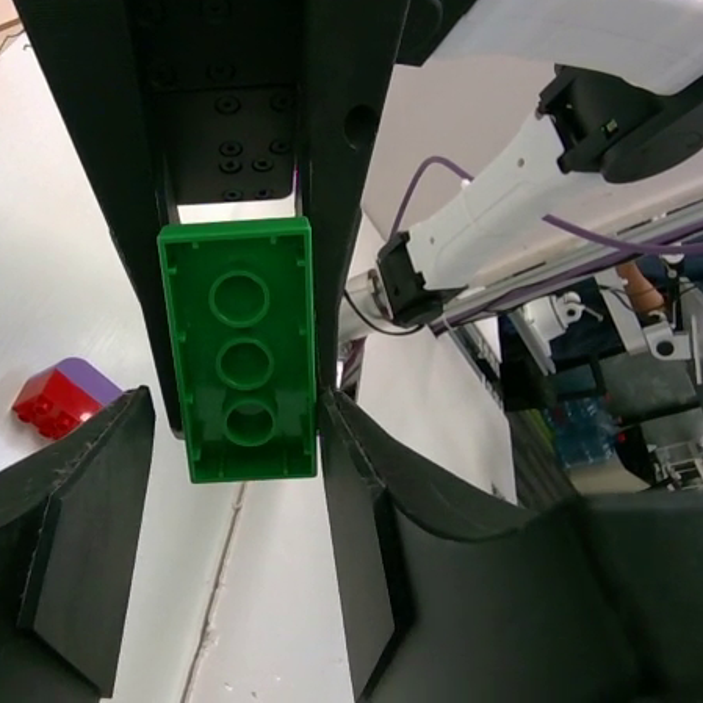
To group a napkin with the red lego at 52,404, which side of the photo, left or right, should it be placed on?
A. right
B. left
B

Turning the photo 90 degrees so its right edge becomes the bottom, would the purple lego at 72,367 be below or above the gripper?
A. above
B. below
A

Pulling a string tight with the red lego at 52,404 as the anchor and the long dark green lego at 240,299 as the far end, which way does it stretch in the image, left or right?
A. left
B. right
B

After a quarter turn to the right, which edge would the long dark green lego at 240,299 be closer to, the bottom or top?
A. top
B. bottom
A

Hit the purple lego at 72,367 from its right side, as seen in the image: would it move toward the picture's middle?
A. no
B. yes
A

